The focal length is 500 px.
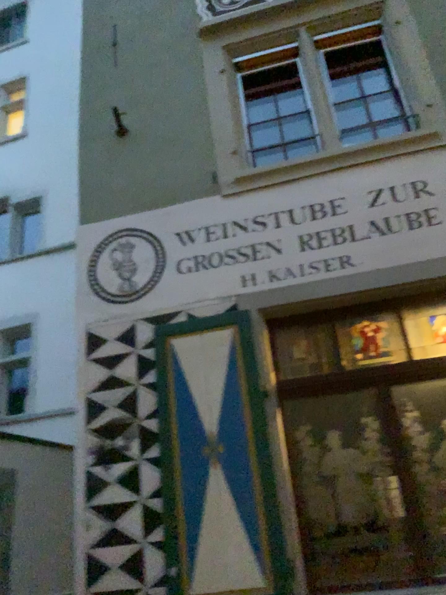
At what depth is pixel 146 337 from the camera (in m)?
3.88

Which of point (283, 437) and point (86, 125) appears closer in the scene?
point (283, 437)

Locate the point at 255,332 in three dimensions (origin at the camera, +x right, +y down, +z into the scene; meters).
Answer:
(0.24, 0.30, 3.63)

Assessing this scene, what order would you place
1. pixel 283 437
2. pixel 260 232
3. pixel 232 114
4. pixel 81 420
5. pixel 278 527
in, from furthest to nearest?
pixel 232 114 → pixel 260 232 → pixel 81 420 → pixel 283 437 → pixel 278 527

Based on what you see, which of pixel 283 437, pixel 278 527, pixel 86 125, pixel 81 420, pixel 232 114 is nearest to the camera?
pixel 278 527

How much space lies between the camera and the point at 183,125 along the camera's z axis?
465 cm

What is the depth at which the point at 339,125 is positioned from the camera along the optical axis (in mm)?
4305

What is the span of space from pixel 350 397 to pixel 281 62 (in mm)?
3166

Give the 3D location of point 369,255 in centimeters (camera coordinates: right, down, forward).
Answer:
(109, -26, 369)

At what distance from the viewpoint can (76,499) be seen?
11.8 ft

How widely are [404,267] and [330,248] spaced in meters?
0.55

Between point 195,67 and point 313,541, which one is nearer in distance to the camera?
point 313,541

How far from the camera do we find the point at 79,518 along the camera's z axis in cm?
355

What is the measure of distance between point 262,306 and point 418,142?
5.92 feet

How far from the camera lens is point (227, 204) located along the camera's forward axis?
418cm

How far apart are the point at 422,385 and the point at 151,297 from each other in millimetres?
2132

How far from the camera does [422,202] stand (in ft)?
12.2

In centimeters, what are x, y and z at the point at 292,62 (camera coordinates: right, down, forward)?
(67, -215, 470)

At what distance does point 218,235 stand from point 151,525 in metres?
2.21

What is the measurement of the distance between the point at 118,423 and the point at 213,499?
93 centimetres

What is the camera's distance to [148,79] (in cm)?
490

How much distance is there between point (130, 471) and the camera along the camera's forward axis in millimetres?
3529
